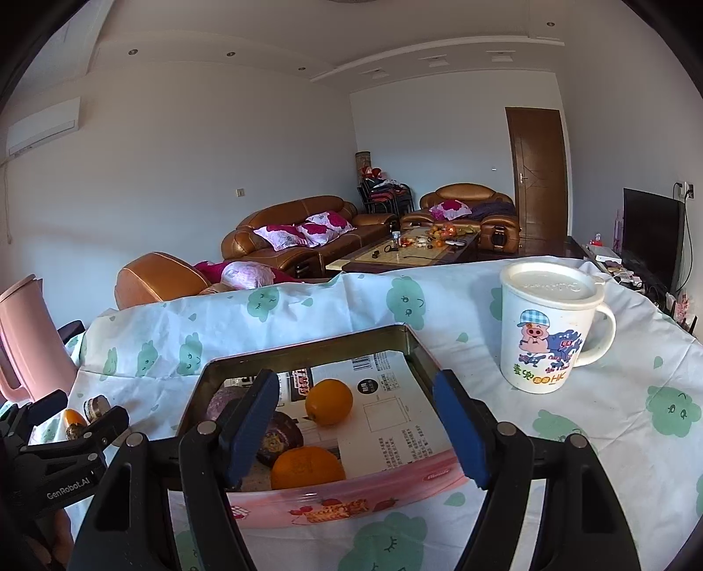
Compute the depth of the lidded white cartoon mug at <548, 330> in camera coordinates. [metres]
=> 0.160 m or so.
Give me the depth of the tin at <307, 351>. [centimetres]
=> Roughly 24.9 cm.
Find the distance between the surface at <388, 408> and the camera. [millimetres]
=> Its depth is about 214 mm.
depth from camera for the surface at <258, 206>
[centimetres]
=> It's roughly 281.9 cm from the lens.
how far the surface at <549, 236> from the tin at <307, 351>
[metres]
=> About 4.466 m apart.
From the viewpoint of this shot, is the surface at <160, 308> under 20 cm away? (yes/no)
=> No.
